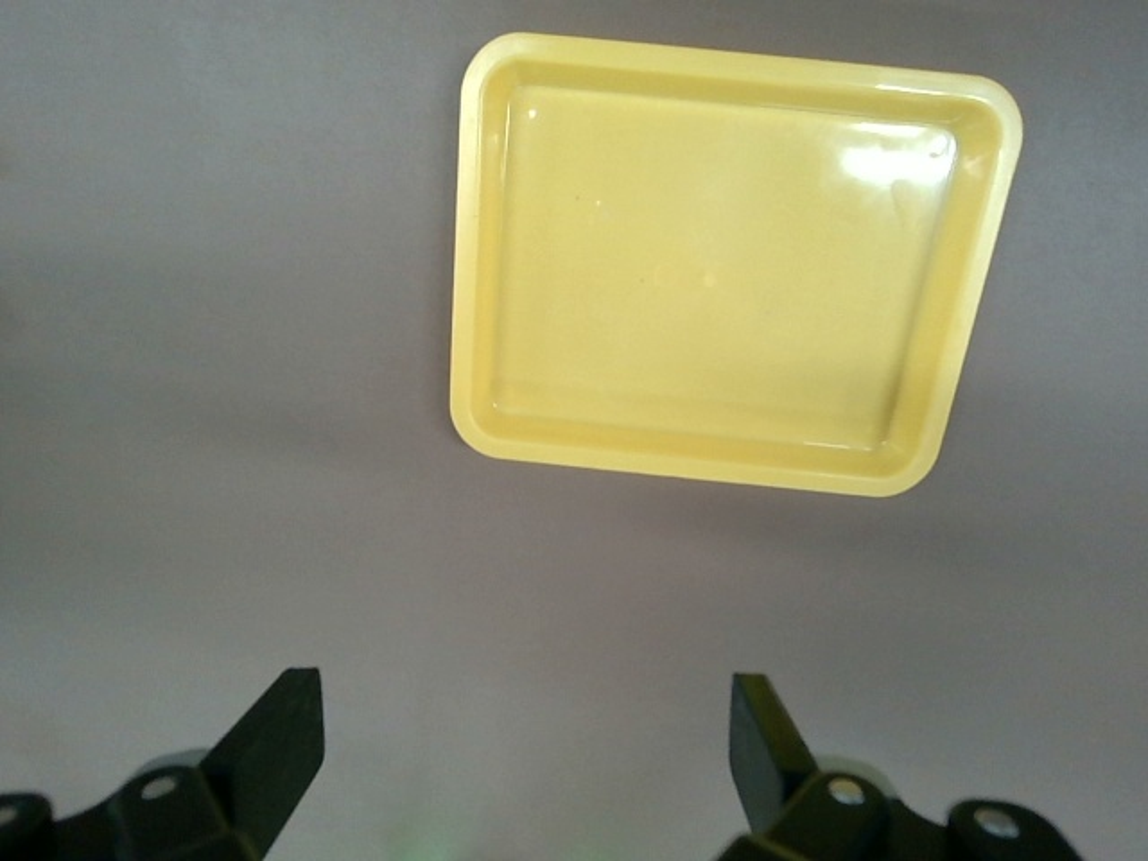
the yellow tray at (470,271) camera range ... 44.7 centimetres
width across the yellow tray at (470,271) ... 33.5 centimetres
